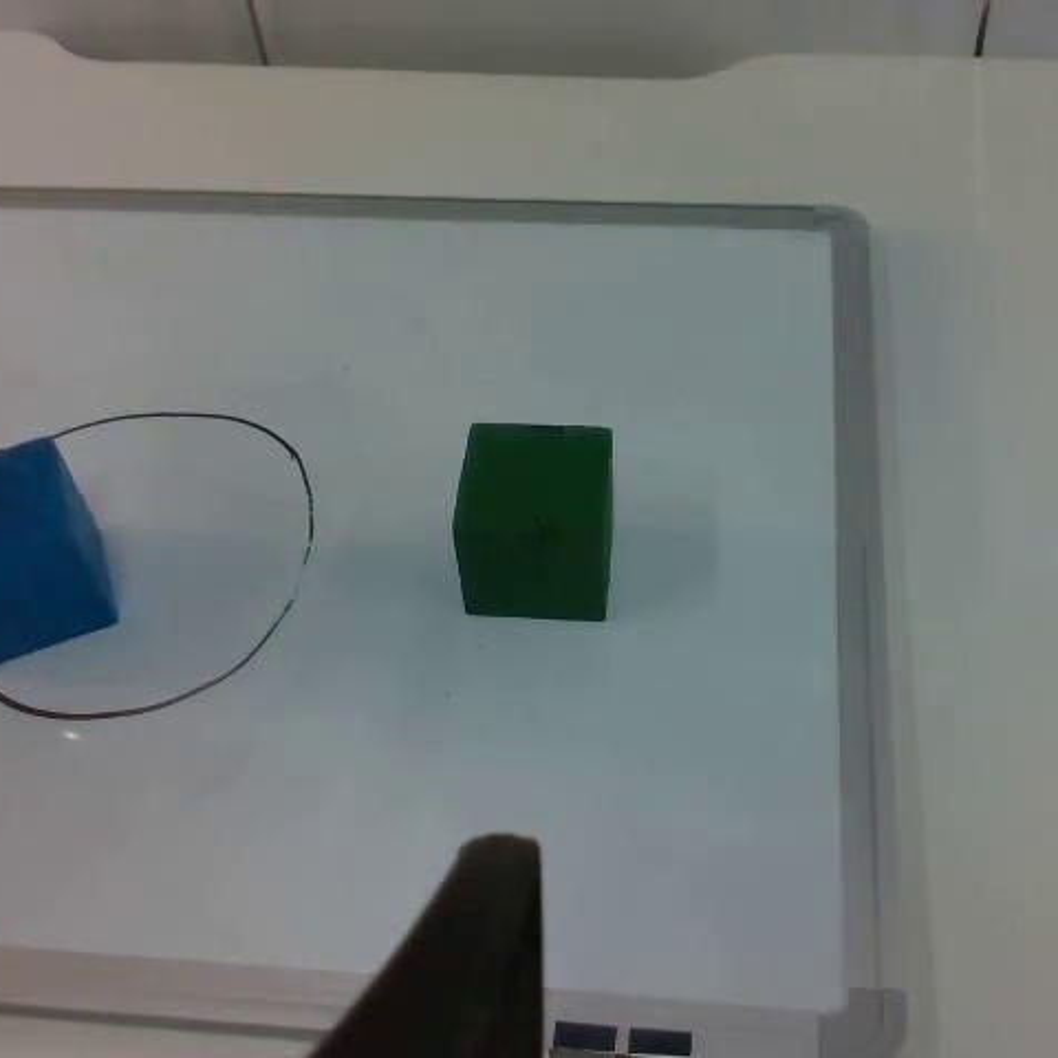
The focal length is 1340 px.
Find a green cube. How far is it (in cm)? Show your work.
Location: (538, 523)
Endpoints: (529, 619), (536, 427)
Size in the image = √((536 − 529)² + (619 − 427)²) = 192 px
True size ≈ 6.6 cm
Depth = focal length × true size / size in the image = 1340 × 6.6 / 192 = 46.1 cm
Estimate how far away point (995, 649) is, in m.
0.454
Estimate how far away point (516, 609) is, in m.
0.460
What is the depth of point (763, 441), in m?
0.516
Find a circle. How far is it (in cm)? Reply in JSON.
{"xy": [305, 503], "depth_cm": 50.5}
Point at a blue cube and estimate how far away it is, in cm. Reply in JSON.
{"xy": [14, 554], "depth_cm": 42.8}
